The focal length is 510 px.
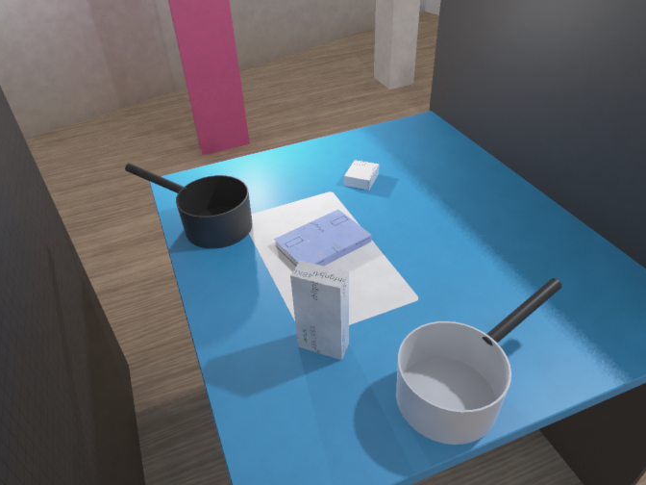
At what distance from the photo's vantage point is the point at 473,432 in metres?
0.782

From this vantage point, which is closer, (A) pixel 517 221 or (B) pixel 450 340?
(B) pixel 450 340

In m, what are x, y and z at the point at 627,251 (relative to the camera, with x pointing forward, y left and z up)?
(1.112, -0.645, -0.019)

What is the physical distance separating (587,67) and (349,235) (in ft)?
1.972

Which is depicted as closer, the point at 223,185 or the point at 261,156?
the point at 223,185

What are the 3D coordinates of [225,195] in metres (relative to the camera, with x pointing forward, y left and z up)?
(1.278, 0.247, 0.118)

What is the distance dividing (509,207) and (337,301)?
63.1 cm

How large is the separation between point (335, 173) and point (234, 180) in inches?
11.91

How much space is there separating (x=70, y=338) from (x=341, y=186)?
753 mm

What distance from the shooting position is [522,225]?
1.203 metres

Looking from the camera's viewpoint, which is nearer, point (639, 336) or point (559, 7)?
point (639, 336)

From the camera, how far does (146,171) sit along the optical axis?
123.3cm

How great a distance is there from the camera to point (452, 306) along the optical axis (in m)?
1.019

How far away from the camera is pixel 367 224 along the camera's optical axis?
1227 millimetres

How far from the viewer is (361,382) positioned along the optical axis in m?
0.891

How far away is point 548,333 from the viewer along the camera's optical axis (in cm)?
96.1

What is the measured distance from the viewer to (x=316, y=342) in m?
0.921
